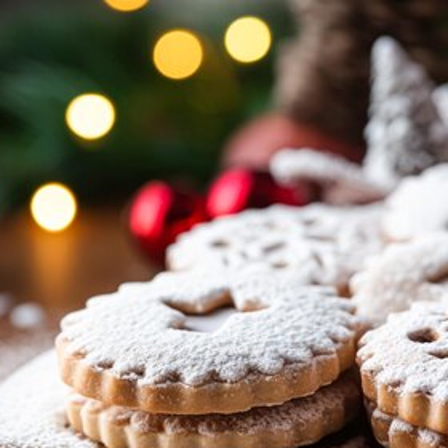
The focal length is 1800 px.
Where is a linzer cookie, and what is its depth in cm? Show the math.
Position in the image: (207, 343)
Edges: (60, 352), (357, 330)
Apparent size = sqrt((357 - 60)^2 + (352 - 330)^2) = 298 px
Physical size: about 6.4 cm
Distance from the camera = focal length * physical size / apparent size = 1800 * 6.4 / 298 = 38.7 cm
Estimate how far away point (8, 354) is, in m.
0.511
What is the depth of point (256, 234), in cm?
49.3
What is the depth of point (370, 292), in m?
0.436
